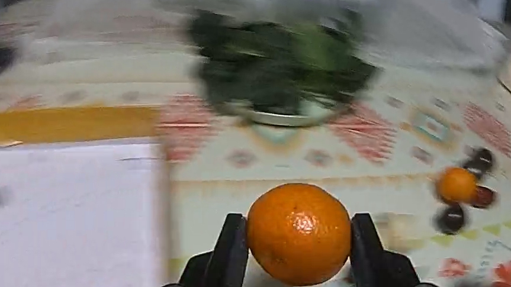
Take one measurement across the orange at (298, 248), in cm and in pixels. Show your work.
True size ≈ 3.4 cm
Edge pixels: (298, 183), (298, 285)
Size in pixels = 285 − 183 = 102 px
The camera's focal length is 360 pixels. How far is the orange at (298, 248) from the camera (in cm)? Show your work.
Depth = focal length × true size / size in pixels = 360 × 3.4 / 102 = 12.0 cm
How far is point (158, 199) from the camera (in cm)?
26.9
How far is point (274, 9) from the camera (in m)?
0.507
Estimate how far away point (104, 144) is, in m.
0.292
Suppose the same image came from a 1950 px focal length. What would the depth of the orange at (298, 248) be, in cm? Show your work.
Depth = focal length × true size / size in pixels = 1950 × 3.4 / 102 = 65.0 cm
